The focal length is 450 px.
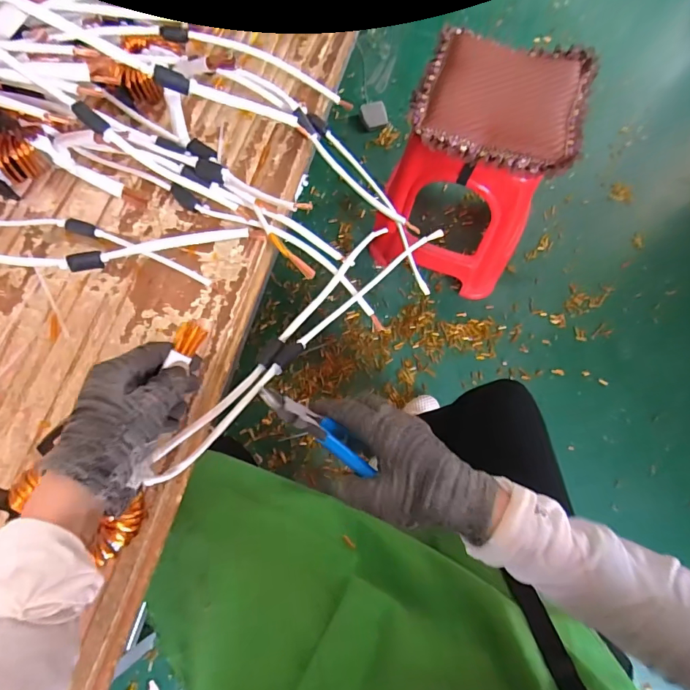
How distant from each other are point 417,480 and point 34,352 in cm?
38.6

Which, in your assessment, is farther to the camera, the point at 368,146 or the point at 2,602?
the point at 368,146

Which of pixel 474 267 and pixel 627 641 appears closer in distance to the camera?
pixel 627 641

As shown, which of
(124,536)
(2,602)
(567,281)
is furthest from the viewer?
(567,281)

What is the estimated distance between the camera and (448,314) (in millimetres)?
1241

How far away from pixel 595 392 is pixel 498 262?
427mm

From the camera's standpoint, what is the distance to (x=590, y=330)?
1.246 m

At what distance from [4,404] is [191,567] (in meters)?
0.237

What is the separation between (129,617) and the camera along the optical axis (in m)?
0.375

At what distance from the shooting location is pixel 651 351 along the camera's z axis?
4.286 feet

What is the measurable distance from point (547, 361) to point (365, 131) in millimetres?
898

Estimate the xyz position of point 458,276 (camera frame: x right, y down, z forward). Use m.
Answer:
(0.310, -0.186, 1.218)

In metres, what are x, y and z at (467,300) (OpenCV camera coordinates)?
(0.344, -0.124, 1.255)

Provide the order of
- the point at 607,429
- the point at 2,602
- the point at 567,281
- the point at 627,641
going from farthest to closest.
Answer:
the point at 567,281 > the point at 607,429 > the point at 627,641 > the point at 2,602

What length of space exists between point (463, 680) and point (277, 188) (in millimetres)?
518

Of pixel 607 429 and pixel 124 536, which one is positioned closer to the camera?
pixel 124 536

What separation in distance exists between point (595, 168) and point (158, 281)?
1.458m

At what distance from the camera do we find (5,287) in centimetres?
45.8

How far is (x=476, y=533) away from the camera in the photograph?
0.990 ft

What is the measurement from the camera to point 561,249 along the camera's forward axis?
4.340ft

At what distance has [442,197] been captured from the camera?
1394mm

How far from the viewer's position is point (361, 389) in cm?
117.5

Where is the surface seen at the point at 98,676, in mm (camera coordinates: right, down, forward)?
(-196, 264, 355)
